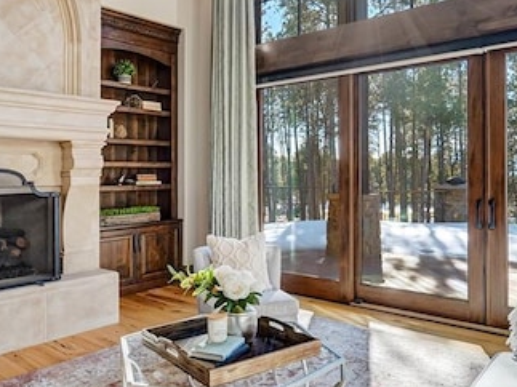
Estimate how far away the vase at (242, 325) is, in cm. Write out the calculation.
Edges: (248, 308), (247, 342)
True span ≈ 15.3 cm
Span in pixels = √((248 − 247)² + (342 − 308)²) = 34 px
Focal length ≈ 490 px
Distance = focal length × true span ÷ span in pixels = 490 × 15.3 ÷ 34 = 220.5 cm
